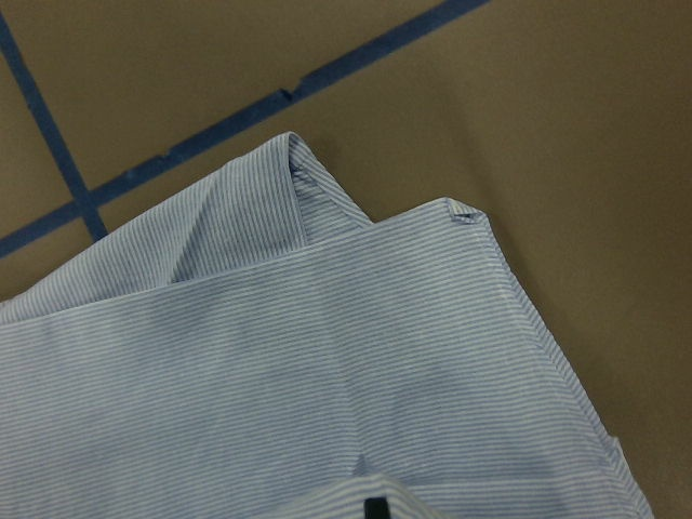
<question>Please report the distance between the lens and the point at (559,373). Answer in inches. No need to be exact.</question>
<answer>Around 9 inches.</answer>
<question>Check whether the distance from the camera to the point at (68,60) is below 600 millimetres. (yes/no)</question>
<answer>Yes.</answer>
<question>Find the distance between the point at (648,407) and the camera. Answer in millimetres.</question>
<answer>Somewhere near 241 millimetres.</answer>
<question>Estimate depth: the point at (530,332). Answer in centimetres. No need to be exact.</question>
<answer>It's 23 centimetres away.</answer>
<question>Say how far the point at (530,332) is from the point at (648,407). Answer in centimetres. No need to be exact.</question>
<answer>7 centimetres or so.</answer>
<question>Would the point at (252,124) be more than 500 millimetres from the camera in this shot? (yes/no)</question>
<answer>No.</answer>
